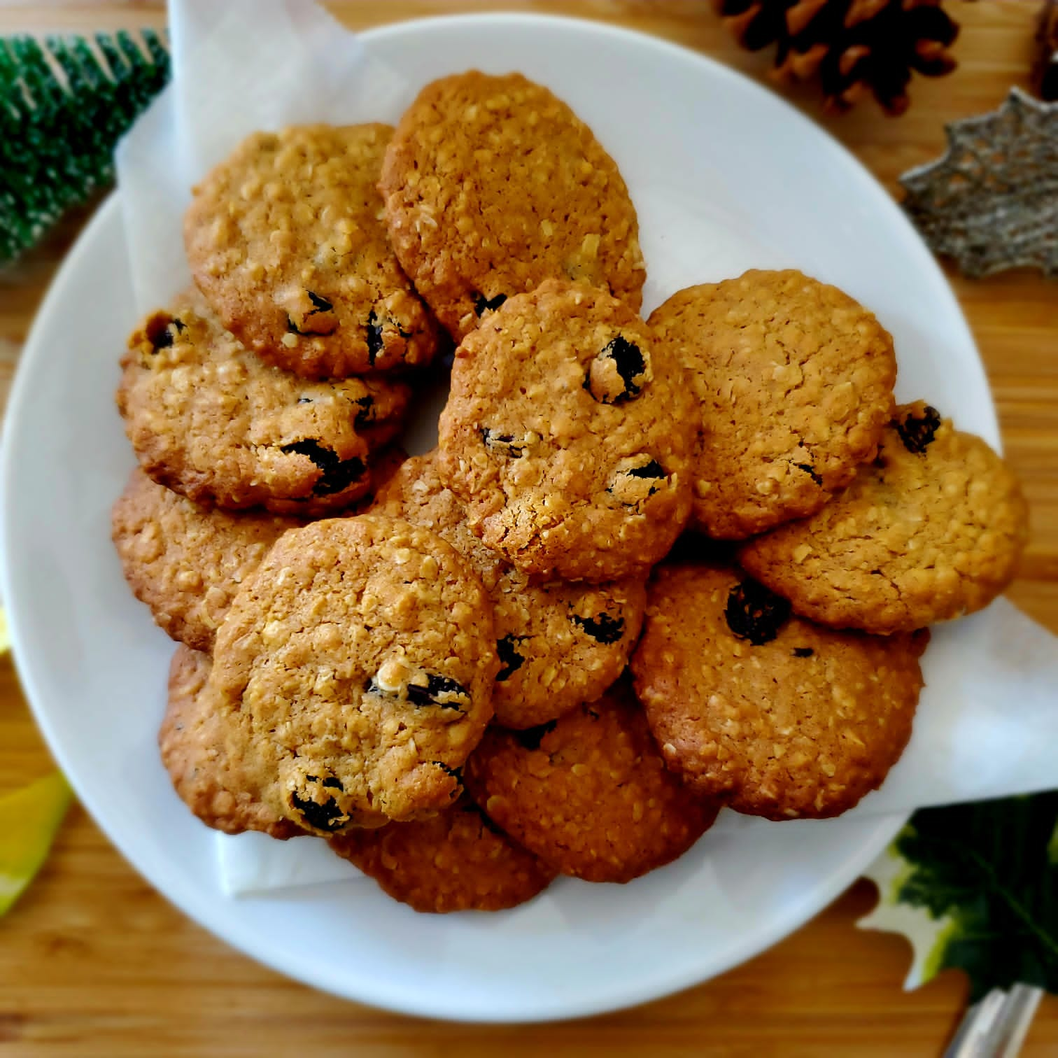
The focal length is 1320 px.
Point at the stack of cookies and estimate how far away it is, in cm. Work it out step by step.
Position in the image: (539, 516)
Endpoints: (132, 351), (919, 681)
Span in the image = √((919 − 132)² + (681 − 351)²) = 853 px
Real span ≈ 20.1 cm
Distance from the camera = focal length × real span ÷ span in the image = 1320 × 20.1 ÷ 853 = 31.1 cm
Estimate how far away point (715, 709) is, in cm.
30.8
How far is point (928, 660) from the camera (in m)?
0.336
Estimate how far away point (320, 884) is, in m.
0.343
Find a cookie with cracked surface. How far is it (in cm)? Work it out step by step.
Position in the image: (357, 673)
Endpoints: (334, 832), (379, 518)
Span in the image = √((379 − 334)² + (832 − 518)²) = 317 px
Real span ≈ 7.1 cm
Distance from the camera = focal length × real span ÷ span in the image = 1320 × 7.1 ÷ 317 = 29.6 cm
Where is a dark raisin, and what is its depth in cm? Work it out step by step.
Position in the image: (329, 467)
Endpoints: (283, 444), (359, 481)
Span in the image = √((359 − 283)² + (481 − 444)²) = 85 px
Real span ≈ 1.9 cm
Distance from the camera = focal length × real span ÷ span in the image = 1320 × 1.9 ÷ 85 = 29.5 cm
